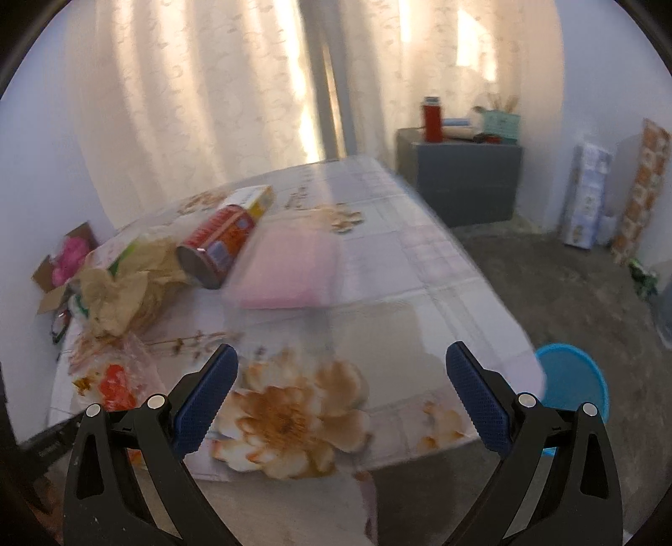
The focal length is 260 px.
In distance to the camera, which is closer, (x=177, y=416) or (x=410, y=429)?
(x=177, y=416)

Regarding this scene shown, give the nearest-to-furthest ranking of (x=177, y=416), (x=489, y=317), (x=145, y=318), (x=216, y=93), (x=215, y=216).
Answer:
(x=177, y=416) → (x=489, y=317) → (x=145, y=318) → (x=215, y=216) → (x=216, y=93)

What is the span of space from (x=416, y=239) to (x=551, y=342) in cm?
70.0

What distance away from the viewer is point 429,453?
5.64 inches

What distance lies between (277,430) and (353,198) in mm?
354

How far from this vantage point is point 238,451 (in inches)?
6.13

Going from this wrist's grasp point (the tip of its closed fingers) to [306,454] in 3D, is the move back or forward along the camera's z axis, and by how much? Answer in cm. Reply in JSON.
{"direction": "forward", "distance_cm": 2.4}

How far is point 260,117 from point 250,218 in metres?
0.820

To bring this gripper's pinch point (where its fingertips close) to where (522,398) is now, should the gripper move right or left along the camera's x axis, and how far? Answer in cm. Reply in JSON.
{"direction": "right", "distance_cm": 5.6}

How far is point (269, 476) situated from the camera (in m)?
0.143

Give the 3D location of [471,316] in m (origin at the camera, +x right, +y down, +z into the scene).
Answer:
(0.118, 0.035, 0.219)

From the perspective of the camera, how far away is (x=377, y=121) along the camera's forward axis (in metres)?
0.922

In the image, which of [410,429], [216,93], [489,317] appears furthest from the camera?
[216,93]

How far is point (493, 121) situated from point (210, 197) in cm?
111.6

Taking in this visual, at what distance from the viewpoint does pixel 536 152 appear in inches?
34.18

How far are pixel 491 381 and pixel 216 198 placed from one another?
61.8cm

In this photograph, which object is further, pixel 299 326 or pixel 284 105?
pixel 284 105

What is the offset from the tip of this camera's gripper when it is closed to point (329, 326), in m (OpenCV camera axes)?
(-0.014, 0.007, 0.108)

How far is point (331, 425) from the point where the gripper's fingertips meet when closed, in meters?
0.081

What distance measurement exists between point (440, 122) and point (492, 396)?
3.391ft

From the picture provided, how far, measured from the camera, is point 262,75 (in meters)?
0.765

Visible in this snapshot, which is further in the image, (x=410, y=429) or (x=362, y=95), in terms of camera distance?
(x=362, y=95)

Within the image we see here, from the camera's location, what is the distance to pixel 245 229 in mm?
330

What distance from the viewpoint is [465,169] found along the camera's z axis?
91.2 cm

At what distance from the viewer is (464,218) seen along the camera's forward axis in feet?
3.510

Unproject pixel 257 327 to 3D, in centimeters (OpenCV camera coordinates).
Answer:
(-8.7, 4.9, 24.8)

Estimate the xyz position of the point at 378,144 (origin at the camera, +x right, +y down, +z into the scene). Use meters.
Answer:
(0.147, -0.573, 0.998)
